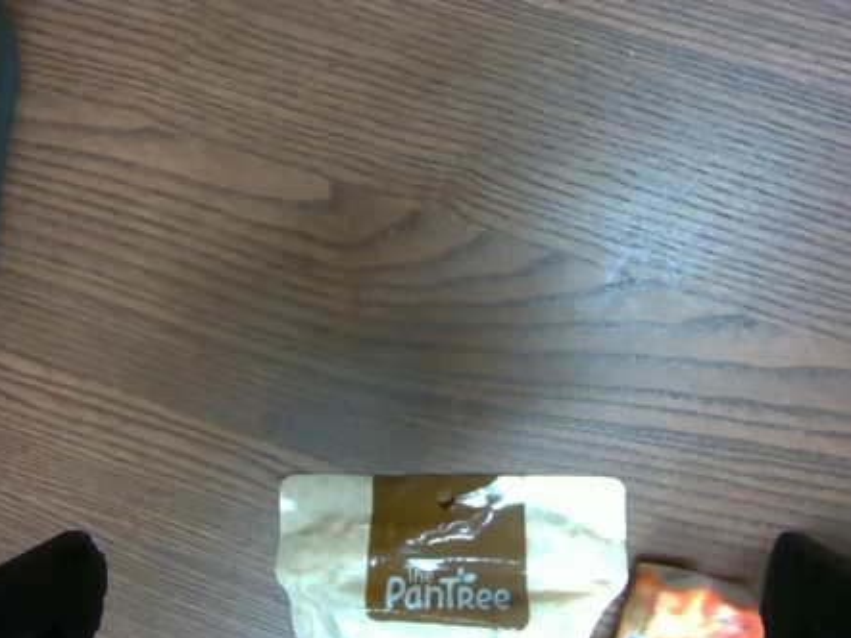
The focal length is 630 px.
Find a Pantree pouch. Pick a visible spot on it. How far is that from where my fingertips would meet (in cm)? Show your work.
Where the fingertips would meet: pixel (417, 568), depth ≈ 9.5 cm
Pantree pouch: pixel (452, 573), depth ≈ 27.2 cm
Ahead = object depth - fingertip depth = 27.2 - 9.5 = 17.7 cm
Right of the fingertips ≈ 1.3 cm
Down from the fingertips ≈ 6.5 cm
Distance = sqrt(ahead^2 + right^2 + down^2) = sqrt(17.7^2 + 1.3^2 + 6.5^2) = 18.9 cm
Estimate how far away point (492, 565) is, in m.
0.27
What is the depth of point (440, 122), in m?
0.26
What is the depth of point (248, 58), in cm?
26.2
